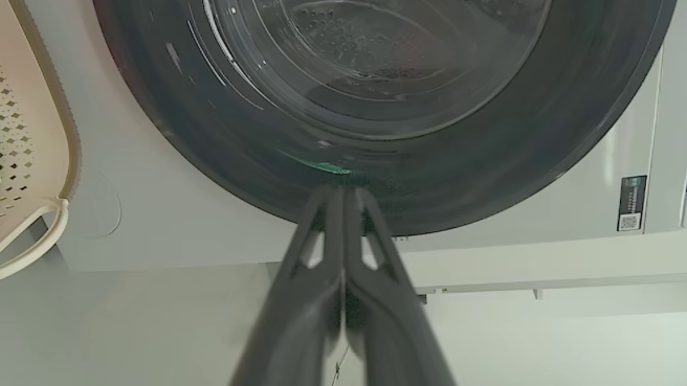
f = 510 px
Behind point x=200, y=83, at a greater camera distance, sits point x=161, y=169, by 10.0 centimeters.
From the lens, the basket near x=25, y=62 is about 45.5 centimeters away.
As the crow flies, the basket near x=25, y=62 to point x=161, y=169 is 16.5 centimeters.
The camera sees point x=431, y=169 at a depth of 47.5 centimeters.
